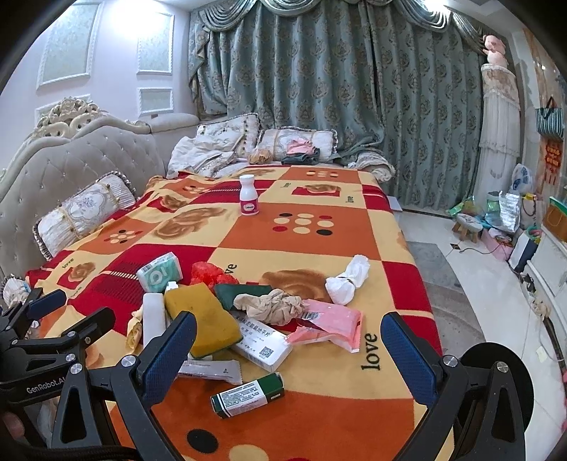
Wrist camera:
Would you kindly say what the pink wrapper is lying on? On the patterned bedspread.
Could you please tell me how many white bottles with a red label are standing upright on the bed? There is one white bottle with a red label standing on the bed.
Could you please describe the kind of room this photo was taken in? It is a bedroom with a tufted headboard and long grey patterned curtains.
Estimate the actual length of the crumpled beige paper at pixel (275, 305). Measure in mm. 73 mm
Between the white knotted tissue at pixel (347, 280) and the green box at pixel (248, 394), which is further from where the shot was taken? the white knotted tissue
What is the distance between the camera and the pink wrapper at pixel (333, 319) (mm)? 262 mm
